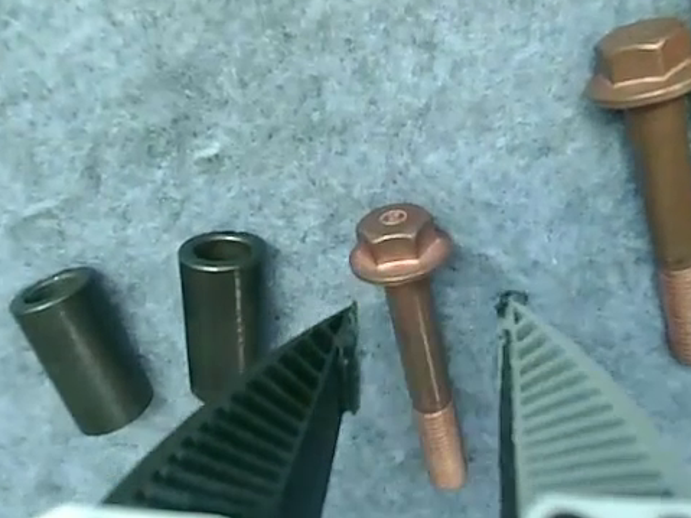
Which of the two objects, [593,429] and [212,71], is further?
[212,71]

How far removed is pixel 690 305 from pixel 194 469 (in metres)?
0.101

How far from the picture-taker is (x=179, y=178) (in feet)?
0.449

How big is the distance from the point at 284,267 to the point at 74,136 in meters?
0.050

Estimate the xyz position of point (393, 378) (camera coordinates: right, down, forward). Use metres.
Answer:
(0.011, 0.028, 0.153)

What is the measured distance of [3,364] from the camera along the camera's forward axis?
161 millimetres

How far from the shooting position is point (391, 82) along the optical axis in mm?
124

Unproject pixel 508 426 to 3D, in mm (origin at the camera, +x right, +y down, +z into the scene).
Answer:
(24, 25, 97)

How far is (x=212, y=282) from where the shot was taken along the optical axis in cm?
12.9

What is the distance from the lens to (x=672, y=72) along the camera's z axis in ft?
0.340

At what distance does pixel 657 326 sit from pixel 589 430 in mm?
62

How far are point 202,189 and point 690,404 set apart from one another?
120 mm

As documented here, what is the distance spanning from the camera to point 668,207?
120mm

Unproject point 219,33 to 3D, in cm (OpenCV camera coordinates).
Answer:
(-2.4, -4.2, 12.3)

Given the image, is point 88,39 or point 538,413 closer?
point 538,413

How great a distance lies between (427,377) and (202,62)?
7.9 centimetres

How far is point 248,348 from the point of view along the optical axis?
0.138 metres

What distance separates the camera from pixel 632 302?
138 mm

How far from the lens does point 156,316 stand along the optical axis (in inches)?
5.98

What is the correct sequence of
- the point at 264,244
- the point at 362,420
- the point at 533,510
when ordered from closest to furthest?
the point at 533,510, the point at 264,244, the point at 362,420

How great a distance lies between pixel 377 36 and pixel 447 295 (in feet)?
0.186

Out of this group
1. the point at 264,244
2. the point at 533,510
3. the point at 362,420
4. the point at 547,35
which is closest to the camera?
the point at 533,510

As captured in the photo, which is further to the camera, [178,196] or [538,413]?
[178,196]
